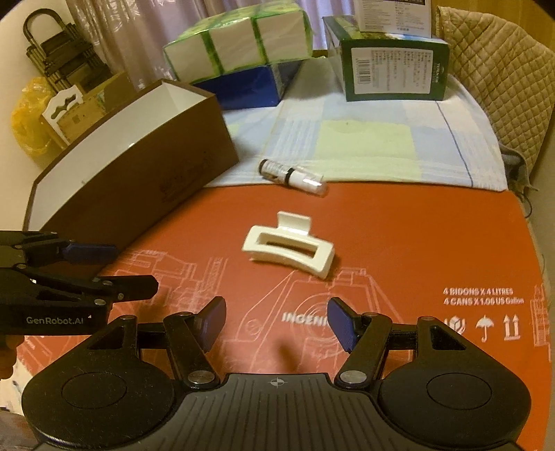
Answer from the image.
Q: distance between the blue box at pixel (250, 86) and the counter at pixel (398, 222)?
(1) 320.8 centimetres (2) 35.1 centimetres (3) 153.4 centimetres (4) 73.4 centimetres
2
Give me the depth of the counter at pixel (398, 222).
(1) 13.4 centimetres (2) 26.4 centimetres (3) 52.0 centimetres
2
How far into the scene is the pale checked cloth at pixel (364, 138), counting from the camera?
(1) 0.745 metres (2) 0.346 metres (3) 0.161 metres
2
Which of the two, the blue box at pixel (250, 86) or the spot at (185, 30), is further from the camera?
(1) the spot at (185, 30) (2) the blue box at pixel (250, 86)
1
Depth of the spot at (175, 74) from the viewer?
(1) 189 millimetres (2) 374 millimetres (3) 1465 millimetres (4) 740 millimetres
2
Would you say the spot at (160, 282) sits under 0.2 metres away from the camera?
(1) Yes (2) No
2
